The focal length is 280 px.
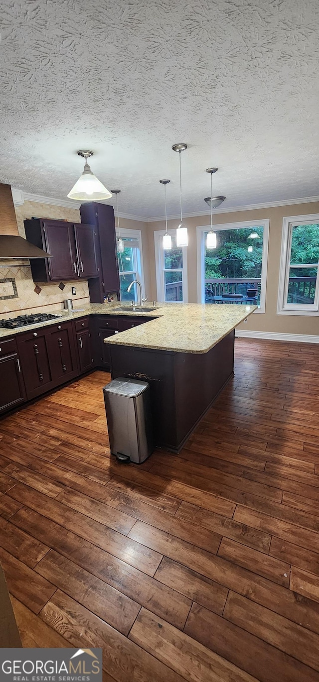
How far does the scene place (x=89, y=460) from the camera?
2328mm

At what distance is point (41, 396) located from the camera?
11.6ft

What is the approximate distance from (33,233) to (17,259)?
1.31ft

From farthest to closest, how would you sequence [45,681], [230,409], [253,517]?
[230,409] > [253,517] > [45,681]

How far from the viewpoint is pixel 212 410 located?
2.98 metres

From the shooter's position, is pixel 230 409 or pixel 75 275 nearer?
pixel 230 409

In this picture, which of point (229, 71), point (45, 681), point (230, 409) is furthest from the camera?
point (230, 409)

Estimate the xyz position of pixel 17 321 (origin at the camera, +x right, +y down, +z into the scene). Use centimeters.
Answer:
(-166, -22, 332)

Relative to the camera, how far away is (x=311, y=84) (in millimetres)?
1624

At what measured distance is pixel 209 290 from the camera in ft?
20.3

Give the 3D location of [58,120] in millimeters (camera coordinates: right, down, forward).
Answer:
(-667, -1449, 1868)

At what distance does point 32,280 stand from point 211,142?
108 inches

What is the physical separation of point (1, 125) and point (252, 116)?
5.58 ft

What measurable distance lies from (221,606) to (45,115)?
9.41 feet

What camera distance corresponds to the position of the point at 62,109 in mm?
1748

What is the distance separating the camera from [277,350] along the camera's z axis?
4.91 meters

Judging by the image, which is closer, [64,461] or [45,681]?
[45,681]

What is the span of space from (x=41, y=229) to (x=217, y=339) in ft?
8.91

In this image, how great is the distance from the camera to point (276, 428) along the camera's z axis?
8.66 feet

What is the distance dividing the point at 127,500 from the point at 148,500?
145mm

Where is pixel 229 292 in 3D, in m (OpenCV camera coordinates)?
(1.47, -1.02, 6.02)

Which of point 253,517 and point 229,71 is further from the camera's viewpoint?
point 253,517

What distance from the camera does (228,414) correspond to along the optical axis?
9.50 feet
